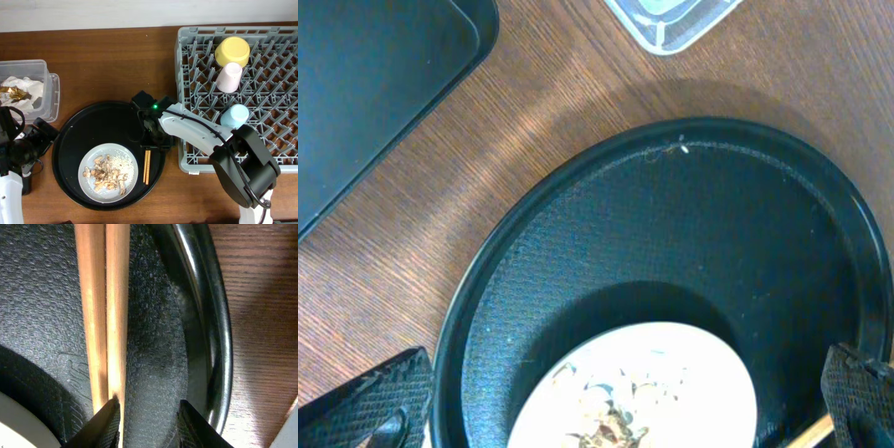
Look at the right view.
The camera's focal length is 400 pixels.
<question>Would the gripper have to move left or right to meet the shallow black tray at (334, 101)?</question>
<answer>Relative to the end effector, the shallow black tray at (334, 101) falls on the left.</answer>
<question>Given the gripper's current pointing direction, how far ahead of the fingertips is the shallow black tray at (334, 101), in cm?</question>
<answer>The approach-axis offset between the TCP and the shallow black tray at (334, 101) is 14.5 centimetres.</answer>
